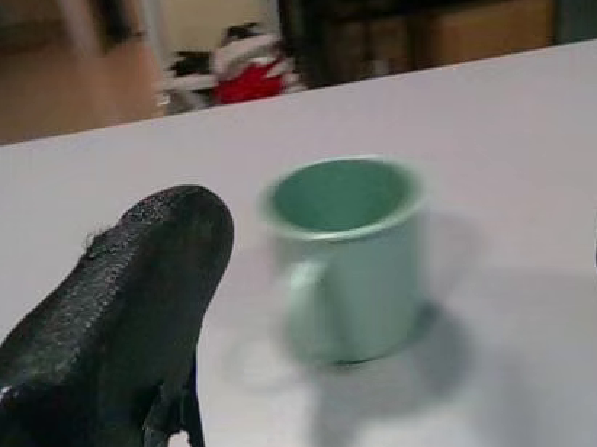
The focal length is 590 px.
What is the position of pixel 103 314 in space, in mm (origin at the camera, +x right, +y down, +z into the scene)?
(-21, 10, 68)

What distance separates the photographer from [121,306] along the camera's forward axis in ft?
0.227

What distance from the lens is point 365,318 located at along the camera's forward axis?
0.294 metres

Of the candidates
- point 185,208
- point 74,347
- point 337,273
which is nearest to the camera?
point 74,347

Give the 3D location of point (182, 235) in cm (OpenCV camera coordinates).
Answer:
(-1.6, 0.2, 8.3)

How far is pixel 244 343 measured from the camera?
13.44 inches

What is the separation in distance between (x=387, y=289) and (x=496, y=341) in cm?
7.2

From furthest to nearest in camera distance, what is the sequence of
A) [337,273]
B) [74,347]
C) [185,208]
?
[337,273] > [185,208] > [74,347]

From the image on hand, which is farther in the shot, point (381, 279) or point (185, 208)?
point (381, 279)

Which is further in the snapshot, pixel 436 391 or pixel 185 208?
pixel 436 391

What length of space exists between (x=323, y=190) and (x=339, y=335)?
0.084m

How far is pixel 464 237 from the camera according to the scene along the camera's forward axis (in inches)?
15.43

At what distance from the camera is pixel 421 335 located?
32.3 cm

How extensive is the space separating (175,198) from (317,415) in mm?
225

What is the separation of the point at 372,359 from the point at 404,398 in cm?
2.8

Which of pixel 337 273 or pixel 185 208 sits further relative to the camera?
pixel 337 273

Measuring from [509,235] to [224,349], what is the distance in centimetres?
19.5

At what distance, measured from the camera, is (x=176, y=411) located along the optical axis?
0.269 feet

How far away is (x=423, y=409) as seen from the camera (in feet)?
0.933

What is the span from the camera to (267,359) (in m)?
0.329

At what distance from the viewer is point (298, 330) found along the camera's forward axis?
28.3 cm

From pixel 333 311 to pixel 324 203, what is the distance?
73 millimetres

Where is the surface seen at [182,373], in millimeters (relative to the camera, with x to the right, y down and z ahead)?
(-16, 20, 85)
